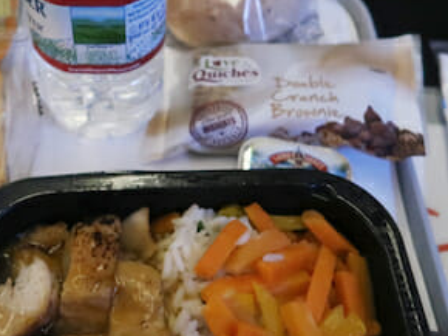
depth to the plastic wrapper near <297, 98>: 0.408 meters.
